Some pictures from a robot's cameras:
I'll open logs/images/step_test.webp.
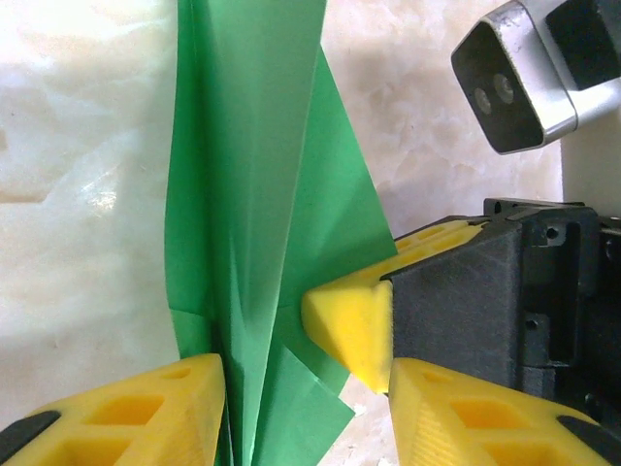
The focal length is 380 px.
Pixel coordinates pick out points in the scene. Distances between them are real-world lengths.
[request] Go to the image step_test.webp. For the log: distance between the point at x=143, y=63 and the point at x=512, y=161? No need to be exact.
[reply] 22 centimeters
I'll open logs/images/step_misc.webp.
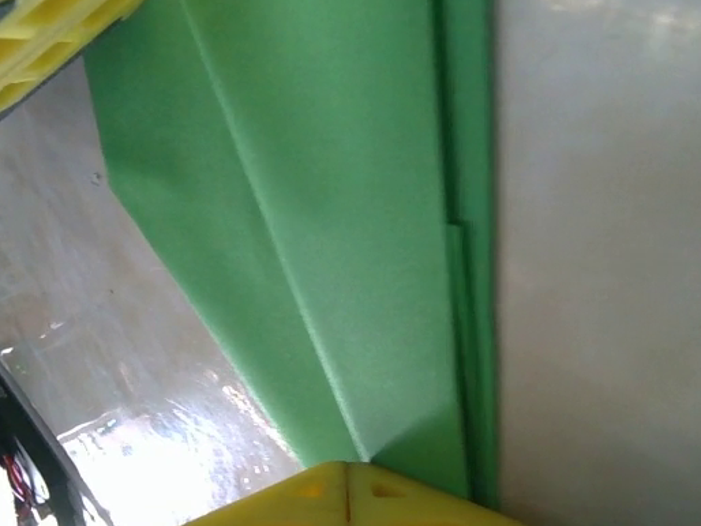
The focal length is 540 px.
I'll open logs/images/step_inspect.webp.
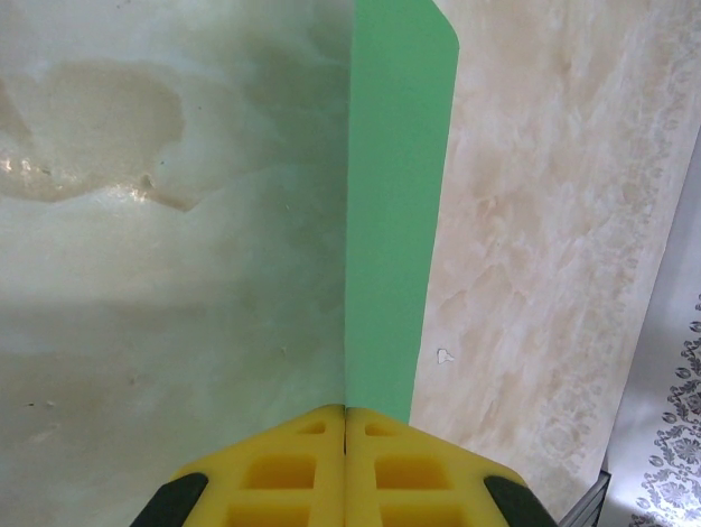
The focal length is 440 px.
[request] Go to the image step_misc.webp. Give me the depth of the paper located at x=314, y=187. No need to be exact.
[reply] 8 centimeters
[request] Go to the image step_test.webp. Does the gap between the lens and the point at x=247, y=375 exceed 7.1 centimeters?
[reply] yes
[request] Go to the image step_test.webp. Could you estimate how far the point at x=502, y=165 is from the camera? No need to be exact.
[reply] 23 centimeters
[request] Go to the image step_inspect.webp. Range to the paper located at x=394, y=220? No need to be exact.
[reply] 15 centimeters
